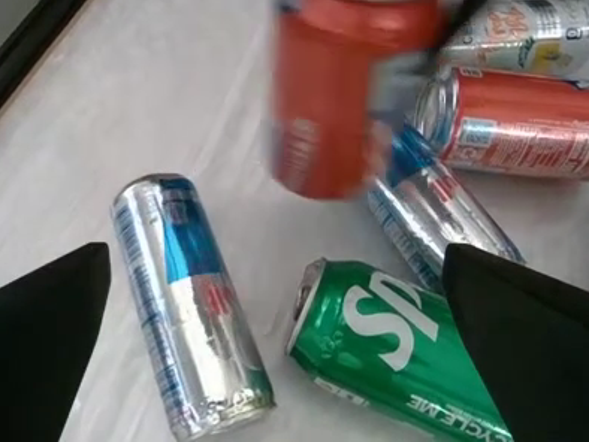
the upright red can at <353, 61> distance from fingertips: 9.8 cm.
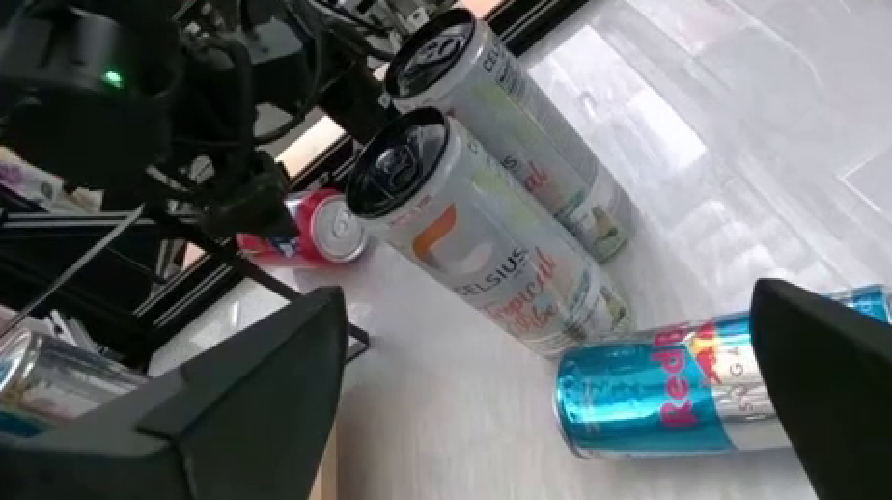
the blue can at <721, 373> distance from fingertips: 14.7 cm.
